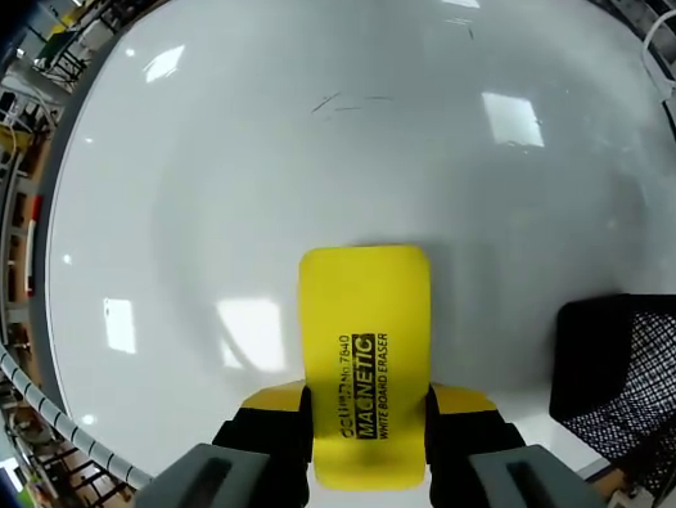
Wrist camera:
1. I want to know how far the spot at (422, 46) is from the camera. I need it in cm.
Around 13.6 centimeters
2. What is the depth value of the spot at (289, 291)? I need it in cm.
Around 12.9 centimeters
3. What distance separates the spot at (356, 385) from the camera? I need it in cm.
Around 8.7 centimeters
